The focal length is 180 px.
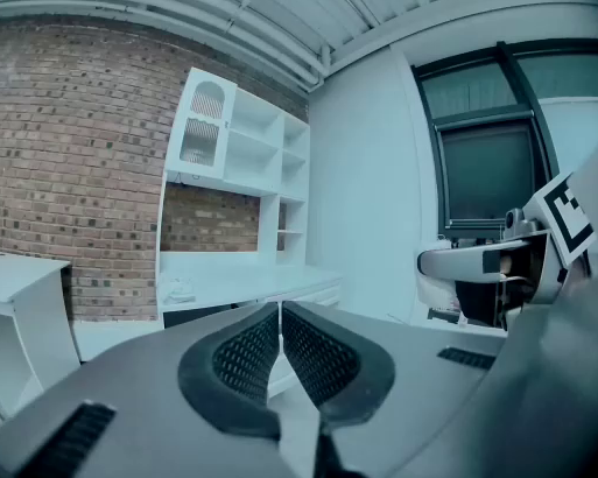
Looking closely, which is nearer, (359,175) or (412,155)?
(412,155)

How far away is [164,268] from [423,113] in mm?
1999

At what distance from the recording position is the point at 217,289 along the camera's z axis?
66.2 centimetres

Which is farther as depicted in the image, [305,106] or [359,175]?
[305,106]

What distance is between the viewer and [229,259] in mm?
1160

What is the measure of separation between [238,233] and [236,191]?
325mm

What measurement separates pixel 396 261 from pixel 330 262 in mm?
533

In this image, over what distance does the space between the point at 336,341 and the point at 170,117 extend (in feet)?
4.610

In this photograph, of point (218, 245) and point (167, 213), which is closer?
point (167, 213)

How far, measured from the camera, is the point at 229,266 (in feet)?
3.603

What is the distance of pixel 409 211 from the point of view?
111.8cm

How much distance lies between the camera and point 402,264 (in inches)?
45.33

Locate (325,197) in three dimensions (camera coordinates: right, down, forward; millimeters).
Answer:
(245, -368, 1555)

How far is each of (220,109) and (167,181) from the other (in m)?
0.554

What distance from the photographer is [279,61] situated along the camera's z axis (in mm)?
1085

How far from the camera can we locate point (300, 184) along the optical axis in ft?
4.516

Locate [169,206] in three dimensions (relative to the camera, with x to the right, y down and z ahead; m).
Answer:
(-0.803, -0.187, 0.911)

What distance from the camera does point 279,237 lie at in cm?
152.5

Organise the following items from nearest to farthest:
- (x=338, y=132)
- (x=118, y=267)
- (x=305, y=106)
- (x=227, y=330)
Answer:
1. (x=227, y=330)
2. (x=118, y=267)
3. (x=338, y=132)
4. (x=305, y=106)

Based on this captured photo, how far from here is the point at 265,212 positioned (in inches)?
49.47

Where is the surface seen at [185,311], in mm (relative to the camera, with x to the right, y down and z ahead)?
(-376, 260, 513)

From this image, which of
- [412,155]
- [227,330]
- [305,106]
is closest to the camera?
[227,330]

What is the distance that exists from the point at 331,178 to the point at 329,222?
15.29 inches
